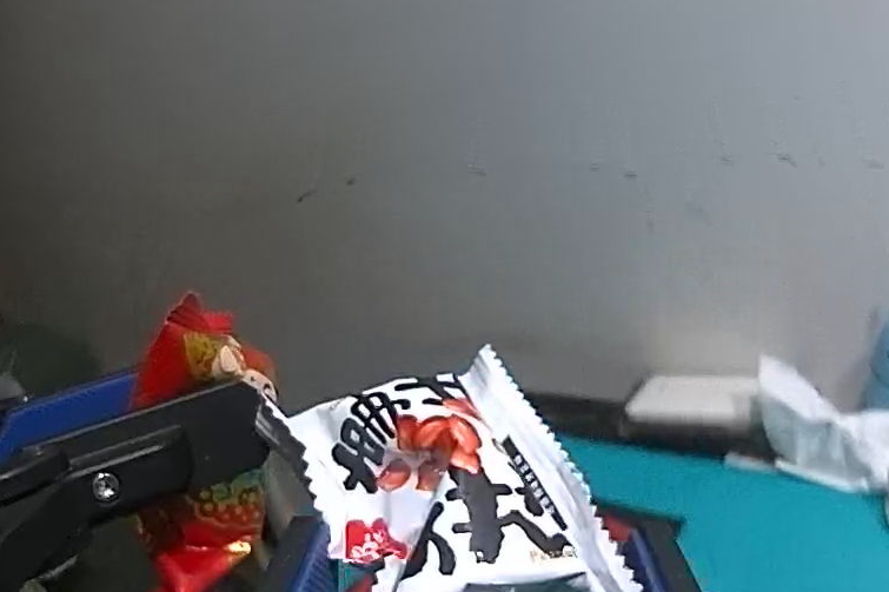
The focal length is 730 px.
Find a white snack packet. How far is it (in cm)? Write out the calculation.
Location: (439, 485)
Endpoints: (330, 543), (589, 492)
Apparent span = √((589 - 330)² + (543 - 492)²) = 264 px
True span ≈ 4.2 cm
Depth = focal length · true span / apparent span = 730 · 4.2 / 264 = 11.6 cm
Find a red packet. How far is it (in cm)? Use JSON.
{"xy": [204, 532], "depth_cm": 14.2}
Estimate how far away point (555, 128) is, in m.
0.538
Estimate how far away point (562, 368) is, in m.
0.638
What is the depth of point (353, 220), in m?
0.687
